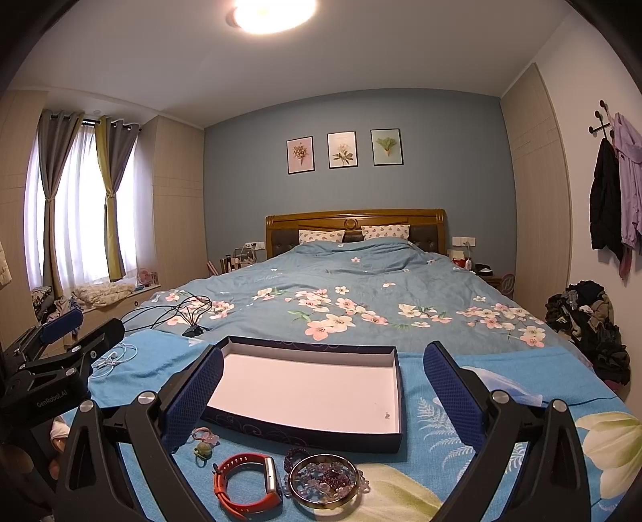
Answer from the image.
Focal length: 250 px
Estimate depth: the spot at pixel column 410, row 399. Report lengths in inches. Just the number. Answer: 11.0
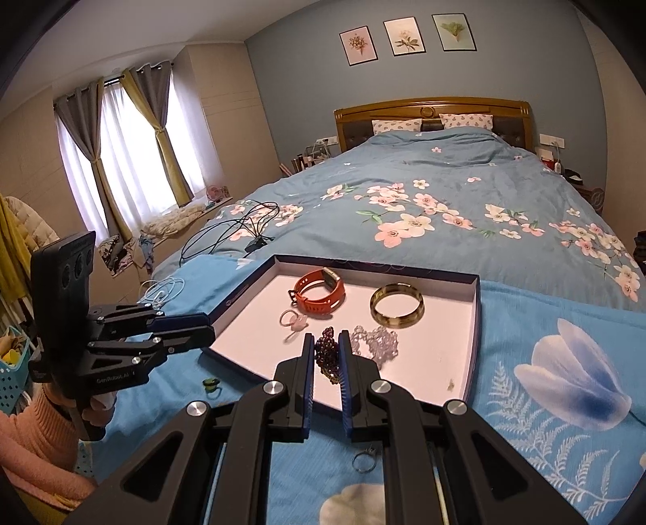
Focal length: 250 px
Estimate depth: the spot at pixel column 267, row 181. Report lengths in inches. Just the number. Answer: 108.6
